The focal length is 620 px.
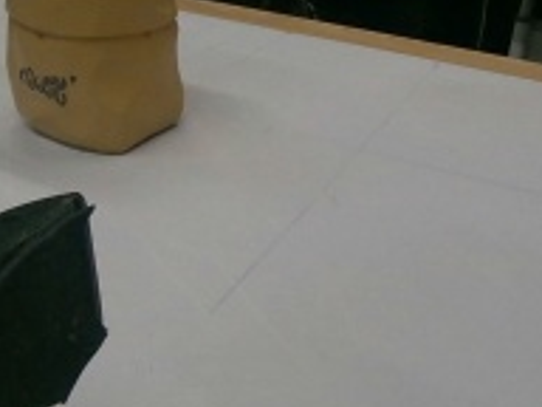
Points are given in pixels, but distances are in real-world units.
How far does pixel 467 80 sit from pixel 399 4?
1.424m

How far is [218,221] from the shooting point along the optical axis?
0.867 ft

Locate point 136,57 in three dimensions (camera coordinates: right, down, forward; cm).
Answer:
(-6.1, -6.7, 29.2)

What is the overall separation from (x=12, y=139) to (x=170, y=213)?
109 millimetres

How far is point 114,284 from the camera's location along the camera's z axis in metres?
0.231

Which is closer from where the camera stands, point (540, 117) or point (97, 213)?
point (97, 213)

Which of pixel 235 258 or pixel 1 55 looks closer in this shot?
pixel 235 258

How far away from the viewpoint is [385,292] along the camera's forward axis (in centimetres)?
22.7

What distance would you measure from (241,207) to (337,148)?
0.239ft

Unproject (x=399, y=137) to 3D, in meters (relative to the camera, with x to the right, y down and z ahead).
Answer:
(0.071, -0.037, 0.333)

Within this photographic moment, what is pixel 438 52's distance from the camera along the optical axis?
50.6cm

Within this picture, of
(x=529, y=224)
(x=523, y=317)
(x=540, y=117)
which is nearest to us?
(x=523, y=317)

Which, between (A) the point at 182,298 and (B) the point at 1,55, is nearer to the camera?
(A) the point at 182,298

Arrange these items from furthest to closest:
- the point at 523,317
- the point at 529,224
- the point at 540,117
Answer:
the point at 540,117 > the point at 529,224 > the point at 523,317

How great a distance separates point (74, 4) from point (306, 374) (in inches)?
7.27

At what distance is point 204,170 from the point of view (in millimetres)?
300

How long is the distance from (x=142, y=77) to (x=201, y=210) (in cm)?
7.5

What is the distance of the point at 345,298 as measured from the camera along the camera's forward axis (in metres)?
0.224

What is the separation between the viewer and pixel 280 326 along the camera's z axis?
0.697 ft

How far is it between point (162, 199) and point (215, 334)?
88mm

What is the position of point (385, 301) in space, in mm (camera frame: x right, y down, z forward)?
(42, 36, 223)

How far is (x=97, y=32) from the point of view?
278mm

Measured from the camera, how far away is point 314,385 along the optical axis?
191mm
